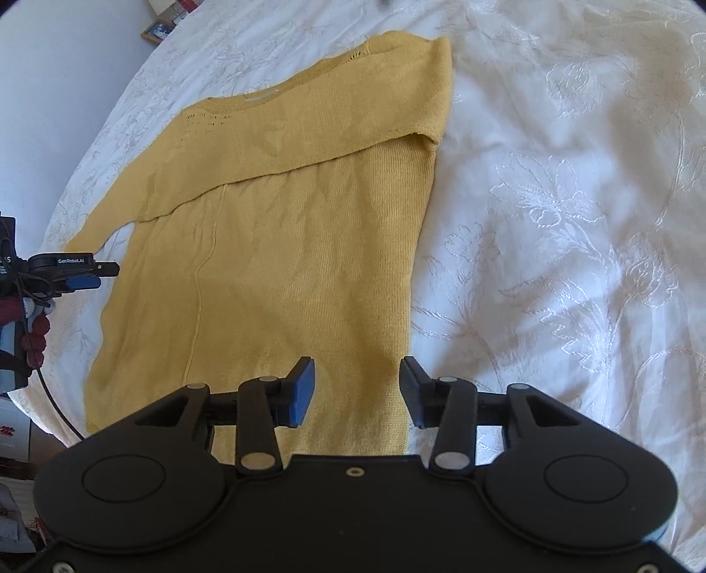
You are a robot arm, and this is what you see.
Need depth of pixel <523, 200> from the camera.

It's roughly 0.180 m from the lens.

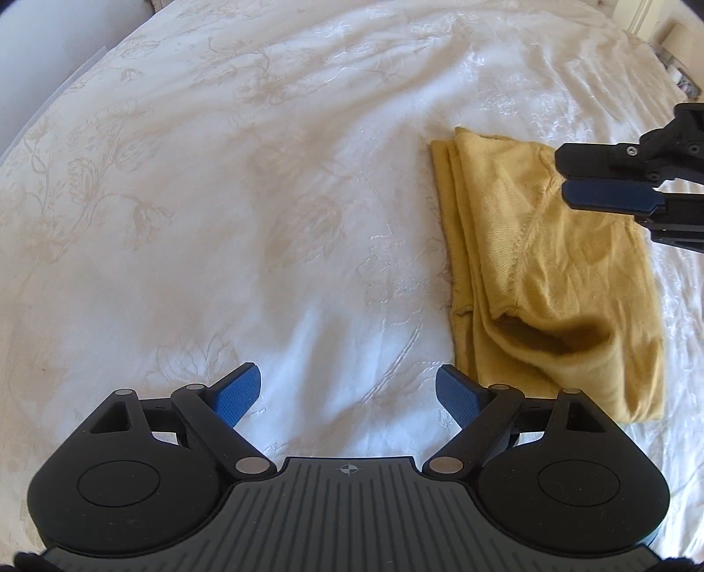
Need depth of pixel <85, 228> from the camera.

It's roughly 0.193 m from the lens.

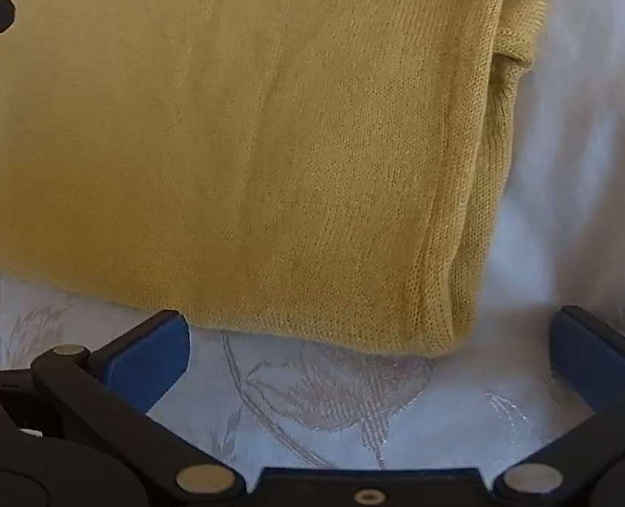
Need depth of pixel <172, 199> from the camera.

It's roughly 0.181 m from the lens.

